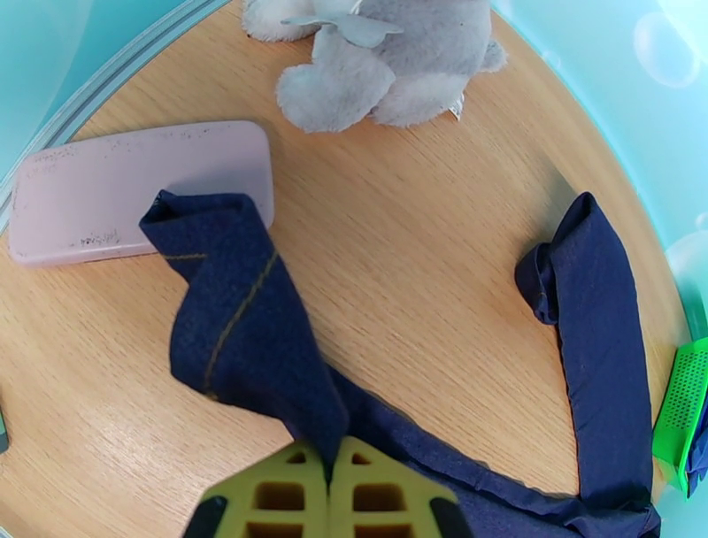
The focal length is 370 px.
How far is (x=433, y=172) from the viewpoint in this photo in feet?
0.843

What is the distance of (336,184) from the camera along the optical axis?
0.233m

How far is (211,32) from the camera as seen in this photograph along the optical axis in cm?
21.7

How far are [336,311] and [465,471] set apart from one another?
6.47 inches

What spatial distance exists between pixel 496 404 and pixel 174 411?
231 millimetres

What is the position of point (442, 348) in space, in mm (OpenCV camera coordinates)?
(76, 52, 245)

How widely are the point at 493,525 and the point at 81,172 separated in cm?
39.7

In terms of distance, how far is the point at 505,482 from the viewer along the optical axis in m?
0.251

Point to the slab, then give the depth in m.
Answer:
(133,191), 0.168 m

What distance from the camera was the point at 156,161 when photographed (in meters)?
0.173

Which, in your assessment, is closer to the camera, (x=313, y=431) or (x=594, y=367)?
(x=313, y=431)

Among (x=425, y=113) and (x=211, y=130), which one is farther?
(x=425, y=113)

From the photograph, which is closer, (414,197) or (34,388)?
(34,388)

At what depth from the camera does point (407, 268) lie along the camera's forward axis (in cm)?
24.3

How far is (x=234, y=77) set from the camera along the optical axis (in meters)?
0.219

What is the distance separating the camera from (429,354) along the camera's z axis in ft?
0.794

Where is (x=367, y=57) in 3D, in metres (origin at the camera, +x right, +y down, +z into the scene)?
(0.018, -0.108, 0.163)

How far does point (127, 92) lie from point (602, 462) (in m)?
0.593
